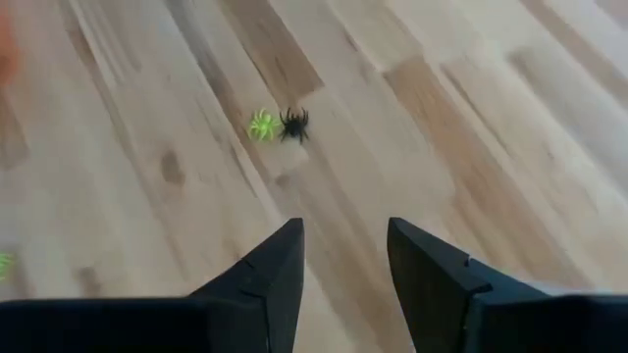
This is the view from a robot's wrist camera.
From the tiny black plastic spider at pixel (293, 124) to the surface at (586, 207) it is 23.1 cm.
From the surface at (32, 136) to the surface at (392, 185) it is 34.3 cm.
From the surface at (169, 247) to the surface at (100, 179) it is 9.5 cm.
From the surface at (477, 54) to the surface at (220, 235) it is 26.2 cm.
